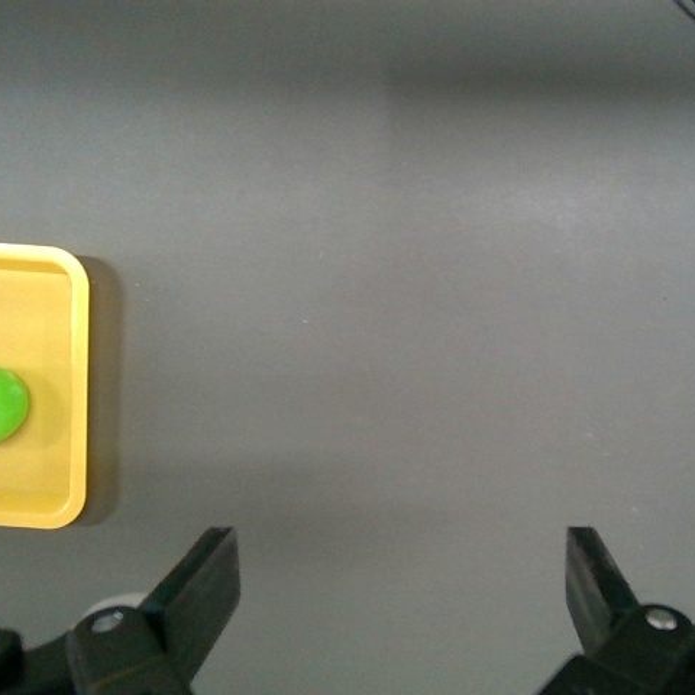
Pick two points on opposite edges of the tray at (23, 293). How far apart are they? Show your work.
Actual size ~ 26.8 cm
Edge pixels: (24, 245), (24, 526)
Apparent size = 526 - 245 = 281 px
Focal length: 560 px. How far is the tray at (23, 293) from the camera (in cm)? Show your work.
Depth = focal length * actual size / apparent size = 560 * 26.8 / 281 = 53.4 cm
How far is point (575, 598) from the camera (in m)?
0.138
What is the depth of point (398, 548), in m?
0.557
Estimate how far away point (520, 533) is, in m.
0.554
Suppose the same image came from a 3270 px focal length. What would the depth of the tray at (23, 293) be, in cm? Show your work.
Depth = focal length * actual size / apparent size = 3270 * 26.8 / 281 = 311.9 cm
